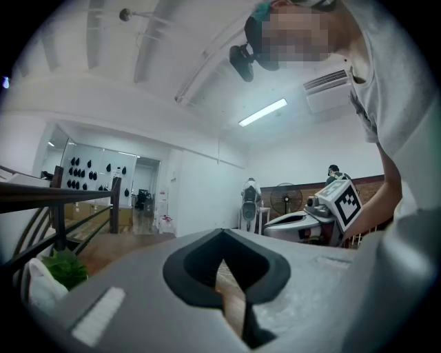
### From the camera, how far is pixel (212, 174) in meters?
About 2.75 metres

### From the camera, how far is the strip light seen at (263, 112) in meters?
About 1.95 metres

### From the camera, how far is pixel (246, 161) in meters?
About 3.74 metres

